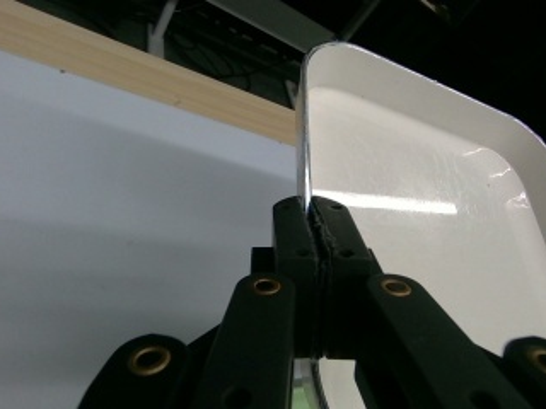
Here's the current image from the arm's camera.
A string stretched from the white tray at (x=444, y=224) to the surface at (x=343, y=290) would measure 13 cm.
The image puts the white tray at (x=444, y=224) at a depth of 18 cm.
The depth at the surface at (x=444, y=276) is 17 cm.
The z-distance from the camera to the surface at (x=343, y=290) is 8 cm.
Ranking the surface at (x=253, y=195) and the surface at (x=500, y=145) by depth, the farther comes out as the surface at (x=253, y=195).
